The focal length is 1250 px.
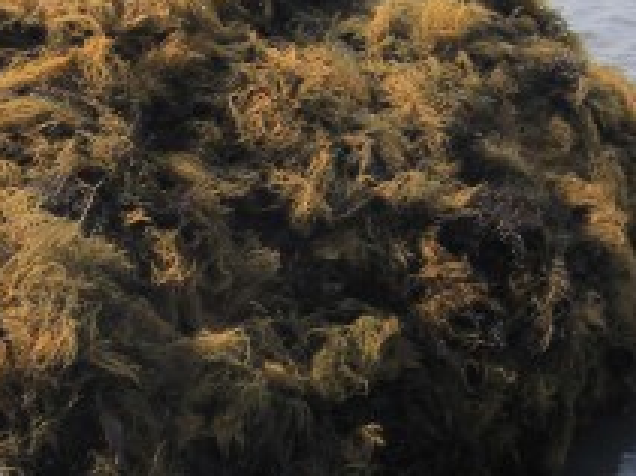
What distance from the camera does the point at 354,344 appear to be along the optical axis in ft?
12.0

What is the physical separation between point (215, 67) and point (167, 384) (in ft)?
4.77

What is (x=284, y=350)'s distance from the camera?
3513mm

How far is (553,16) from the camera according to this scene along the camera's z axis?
5599 mm

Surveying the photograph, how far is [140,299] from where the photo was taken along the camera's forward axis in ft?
10.6

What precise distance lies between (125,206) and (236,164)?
0.58 metres

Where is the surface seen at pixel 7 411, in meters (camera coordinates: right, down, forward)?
(-0.73, 0.41, 2.90)

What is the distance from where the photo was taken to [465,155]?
4448 mm

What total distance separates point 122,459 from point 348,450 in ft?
2.61

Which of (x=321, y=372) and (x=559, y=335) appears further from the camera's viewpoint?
(x=559, y=335)

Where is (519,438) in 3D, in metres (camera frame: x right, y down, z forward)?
(0.66, 0.66, 4.22)

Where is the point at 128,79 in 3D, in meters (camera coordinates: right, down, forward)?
(-0.60, -0.50, 3.89)

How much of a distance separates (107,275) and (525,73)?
2.40 metres

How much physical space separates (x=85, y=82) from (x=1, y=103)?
1.07ft

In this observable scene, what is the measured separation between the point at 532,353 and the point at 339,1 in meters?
1.69

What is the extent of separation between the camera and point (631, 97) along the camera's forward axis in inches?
214

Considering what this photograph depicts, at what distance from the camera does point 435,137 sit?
172 inches

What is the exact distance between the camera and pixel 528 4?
552 cm

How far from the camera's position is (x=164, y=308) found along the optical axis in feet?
10.9
